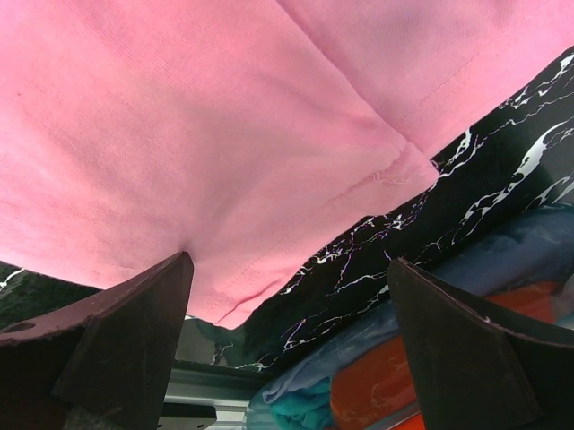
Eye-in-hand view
The gripper's remaining advance to be level with the pink cloth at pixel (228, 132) is 16 millimetres.
The lateral shift required before the jaws line up with the pink cloth is 19 millimetres to the left.
